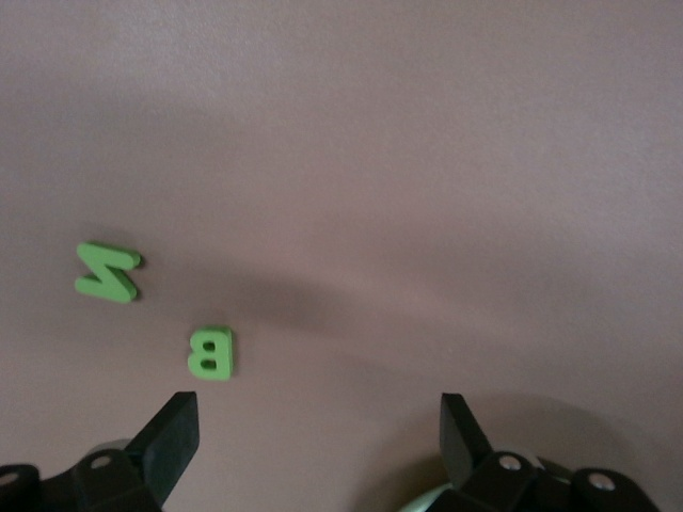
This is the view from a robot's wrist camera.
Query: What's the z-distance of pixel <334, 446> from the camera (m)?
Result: 0.262
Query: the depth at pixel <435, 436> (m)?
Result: 0.257
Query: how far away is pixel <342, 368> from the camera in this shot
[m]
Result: 0.246
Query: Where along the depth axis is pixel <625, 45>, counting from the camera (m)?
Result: 0.193
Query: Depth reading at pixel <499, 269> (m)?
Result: 0.226
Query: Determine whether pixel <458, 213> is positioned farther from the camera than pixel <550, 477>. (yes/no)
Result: Yes.
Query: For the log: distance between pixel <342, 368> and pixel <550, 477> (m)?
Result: 0.150
